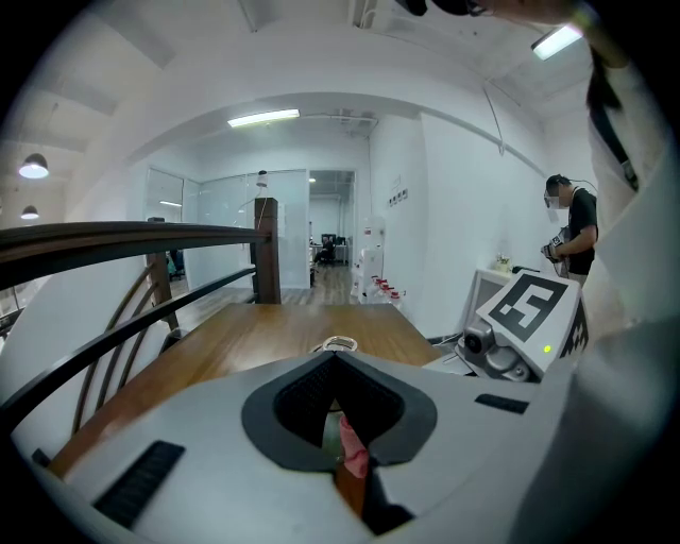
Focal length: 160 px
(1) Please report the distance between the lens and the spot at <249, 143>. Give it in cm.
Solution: About 271.0 centimeters.
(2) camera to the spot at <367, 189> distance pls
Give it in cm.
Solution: About 314.1 centimeters.
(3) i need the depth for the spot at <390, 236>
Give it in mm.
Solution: About 2136 millimeters.
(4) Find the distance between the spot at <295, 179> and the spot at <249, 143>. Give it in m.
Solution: About 1.450 meters.
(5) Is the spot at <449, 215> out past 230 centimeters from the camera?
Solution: No.
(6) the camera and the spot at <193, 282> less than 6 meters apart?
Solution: Yes.
